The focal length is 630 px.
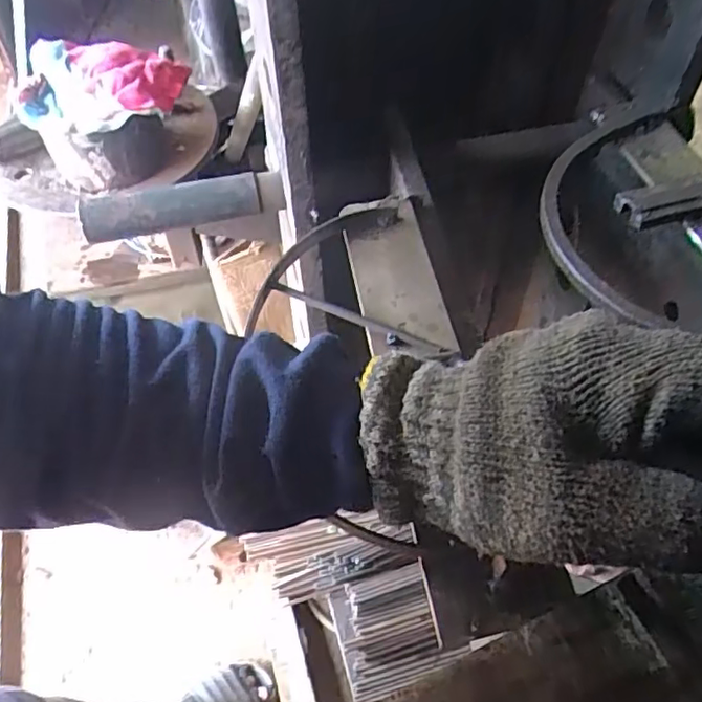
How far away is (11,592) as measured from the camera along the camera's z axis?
1239mm

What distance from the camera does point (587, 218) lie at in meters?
0.62

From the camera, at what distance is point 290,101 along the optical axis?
0.41 meters

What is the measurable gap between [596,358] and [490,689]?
12.1 centimetres

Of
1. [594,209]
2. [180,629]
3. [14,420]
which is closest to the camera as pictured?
[14,420]

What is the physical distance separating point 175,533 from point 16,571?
1.061 feet

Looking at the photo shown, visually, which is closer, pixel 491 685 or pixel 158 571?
pixel 491 685

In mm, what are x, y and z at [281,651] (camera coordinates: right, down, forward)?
(-123, 529, 1114)

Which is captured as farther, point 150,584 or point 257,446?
point 150,584

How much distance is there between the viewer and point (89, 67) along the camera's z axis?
0.58 metres

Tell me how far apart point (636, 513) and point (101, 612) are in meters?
1.25

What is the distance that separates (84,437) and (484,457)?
15.8 centimetres

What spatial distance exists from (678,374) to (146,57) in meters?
0.58

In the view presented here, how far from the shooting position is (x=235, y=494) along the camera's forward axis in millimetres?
245

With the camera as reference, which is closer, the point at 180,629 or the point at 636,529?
the point at 636,529

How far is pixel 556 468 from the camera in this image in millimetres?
192

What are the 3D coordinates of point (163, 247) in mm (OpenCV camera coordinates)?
(-299, -165, 1011)

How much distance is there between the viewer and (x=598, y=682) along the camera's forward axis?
222 mm

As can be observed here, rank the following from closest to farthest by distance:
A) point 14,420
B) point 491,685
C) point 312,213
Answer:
point 491,685
point 14,420
point 312,213

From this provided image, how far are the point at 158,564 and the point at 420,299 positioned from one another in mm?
1068

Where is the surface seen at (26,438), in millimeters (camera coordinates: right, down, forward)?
(-130, 35, 253)

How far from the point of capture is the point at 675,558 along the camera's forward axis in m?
0.18

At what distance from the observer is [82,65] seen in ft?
1.94
